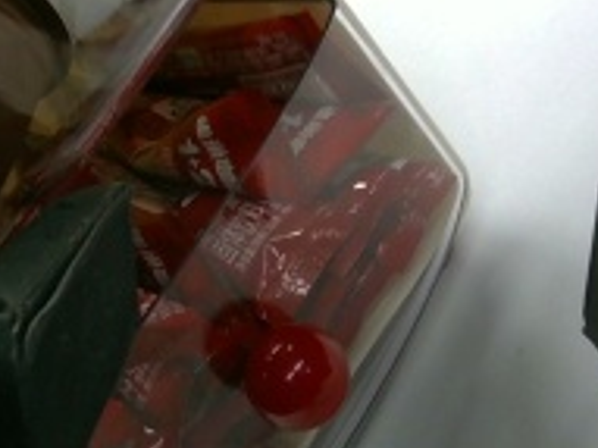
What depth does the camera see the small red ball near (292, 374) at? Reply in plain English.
The small red ball near (292, 374) sits about 112 mm away.

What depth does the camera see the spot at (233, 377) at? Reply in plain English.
The spot at (233, 377) sits about 129 mm away.

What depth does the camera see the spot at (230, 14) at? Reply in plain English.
The spot at (230, 14) sits about 141 mm away.

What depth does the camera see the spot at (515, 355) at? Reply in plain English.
The spot at (515, 355) sits about 156 mm away.

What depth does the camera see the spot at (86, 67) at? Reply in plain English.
The spot at (86, 67) sits about 103 mm away.

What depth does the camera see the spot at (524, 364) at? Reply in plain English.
The spot at (524, 364) sits about 154 mm away.

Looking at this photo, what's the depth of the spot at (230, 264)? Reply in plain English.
It's 127 mm away.

